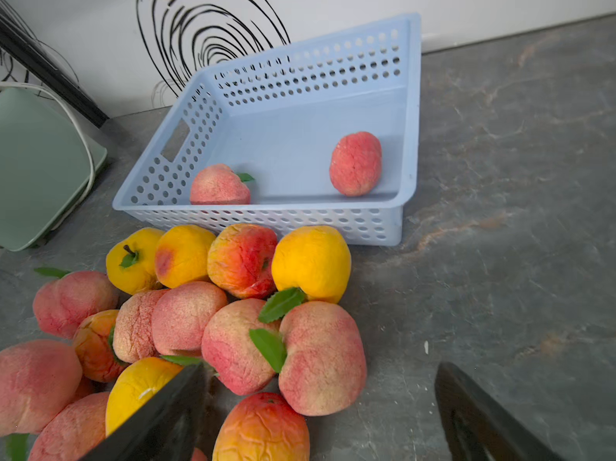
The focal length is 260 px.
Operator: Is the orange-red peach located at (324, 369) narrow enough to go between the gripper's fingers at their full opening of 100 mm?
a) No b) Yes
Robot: b
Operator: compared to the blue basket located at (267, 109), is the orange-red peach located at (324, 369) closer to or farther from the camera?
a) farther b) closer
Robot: b
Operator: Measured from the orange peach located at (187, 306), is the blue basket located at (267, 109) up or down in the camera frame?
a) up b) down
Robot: a
